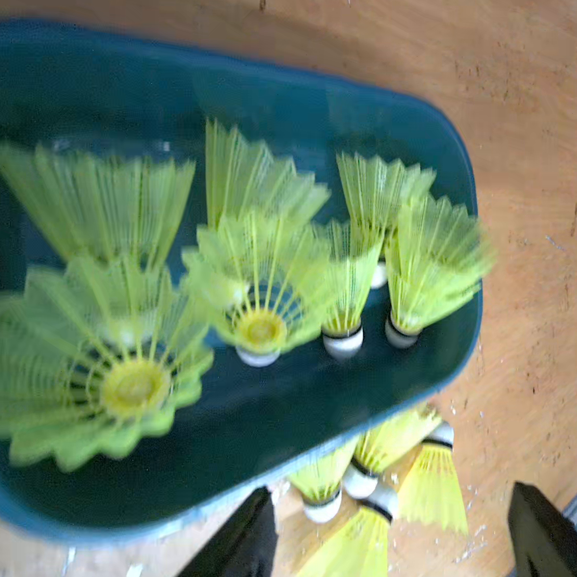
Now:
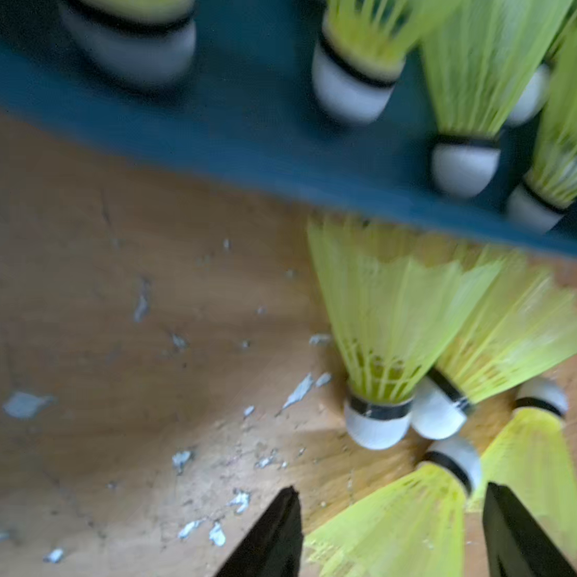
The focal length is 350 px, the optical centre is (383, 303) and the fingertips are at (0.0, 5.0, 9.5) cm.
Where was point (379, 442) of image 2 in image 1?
[327, 517]
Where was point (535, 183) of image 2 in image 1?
[395, 324]
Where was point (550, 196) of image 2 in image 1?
[406, 330]
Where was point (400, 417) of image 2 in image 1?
[332, 502]
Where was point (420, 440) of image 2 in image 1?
[354, 499]
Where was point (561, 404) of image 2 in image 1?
[448, 435]
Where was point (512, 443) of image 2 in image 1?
[418, 473]
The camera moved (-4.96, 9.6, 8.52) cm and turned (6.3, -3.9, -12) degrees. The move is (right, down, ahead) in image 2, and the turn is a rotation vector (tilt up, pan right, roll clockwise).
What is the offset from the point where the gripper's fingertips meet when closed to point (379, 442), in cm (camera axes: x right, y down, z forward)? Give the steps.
Match in image 1: (327, 517)
Lens distortion: small, but non-square pixels can throw off triangulation
Estimated depth ≈ 12.7 cm
Right of the camera ≈ -0.2 cm
Down from the camera ≈ 4.7 cm
From the fingertips = (right, down, depth) - fingertips = (-0.2, 4.7, 12.7) - (0.0, 5.0, 9.5) = (-0.2, -0.3, 3.2) cm
Would the fingertips close on that exact spot? no
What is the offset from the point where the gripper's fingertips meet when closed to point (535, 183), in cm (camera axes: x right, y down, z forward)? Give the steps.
Match in image 1: (395, 324)
Lens distortion: small
Without the rotation = (395, 324) rotated by (-6.3, 3.9, 12) degrees = (410, 368)
Parallax in y = 368 - 183 = 185 px
Pixels from centre = 368 - 303 = 65 px
Depth = (focal length · move down - pixels from centre · move ahead) / parallax = (350 · 9.6 - 65 · 8.52) / 185 = (3360 - 553.8) / 185 = 2806.2 / 185 = 15.2 cm
Right of the camera ≈ 6.6 cm
Down from the camera ≈ -4.9 cm
From the fingertips = (right, down, depth) - fingertips = (6.6, -4.9, 15.2) - (0.0, 5.0, 9.5) = (6.6, -9.9, 5.7) cm
Would the fingertips close on that exact spot? no
